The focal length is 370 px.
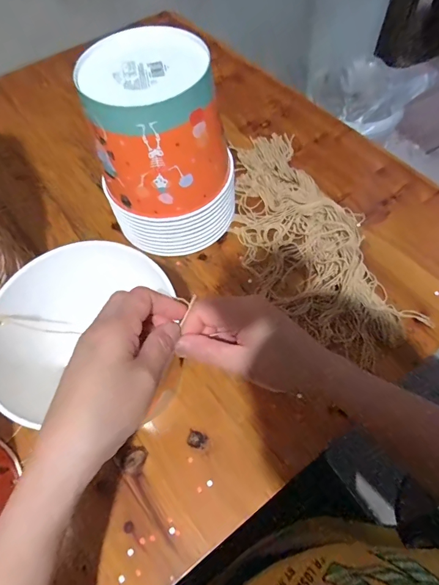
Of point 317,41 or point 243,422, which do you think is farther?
point 317,41

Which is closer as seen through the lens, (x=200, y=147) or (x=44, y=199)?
(x=200, y=147)

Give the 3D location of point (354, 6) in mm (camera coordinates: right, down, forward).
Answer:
(401, -849, 1083)

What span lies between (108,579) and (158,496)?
0.250 feet

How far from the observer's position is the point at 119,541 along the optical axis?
343 millimetres

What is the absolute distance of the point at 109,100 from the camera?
0.335 m

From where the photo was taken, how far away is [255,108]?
63.1cm

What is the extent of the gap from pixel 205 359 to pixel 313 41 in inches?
50.56

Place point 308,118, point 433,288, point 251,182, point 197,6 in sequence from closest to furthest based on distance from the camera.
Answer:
1. point 433,288
2. point 251,182
3. point 308,118
4. point 197,6

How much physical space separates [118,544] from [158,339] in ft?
0.729

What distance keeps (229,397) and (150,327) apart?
15.8 centimetres

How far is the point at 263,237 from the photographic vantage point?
49.2 cm

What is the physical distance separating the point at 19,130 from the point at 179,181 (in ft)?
1.397

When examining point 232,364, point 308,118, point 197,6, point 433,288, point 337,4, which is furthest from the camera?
point 337,4

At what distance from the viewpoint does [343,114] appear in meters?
1.090

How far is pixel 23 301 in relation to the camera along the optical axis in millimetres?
325

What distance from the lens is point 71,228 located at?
0.522 meters

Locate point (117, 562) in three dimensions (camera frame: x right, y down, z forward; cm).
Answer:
(-9.3, 24.7, 33.4)

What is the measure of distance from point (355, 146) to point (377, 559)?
532 mm

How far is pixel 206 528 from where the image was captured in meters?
0.345

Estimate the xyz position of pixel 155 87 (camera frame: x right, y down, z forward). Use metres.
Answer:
(-0.060, -0.193, 0.344)

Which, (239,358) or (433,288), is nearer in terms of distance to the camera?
(239,358)

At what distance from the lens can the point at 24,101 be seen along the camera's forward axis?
0.675m
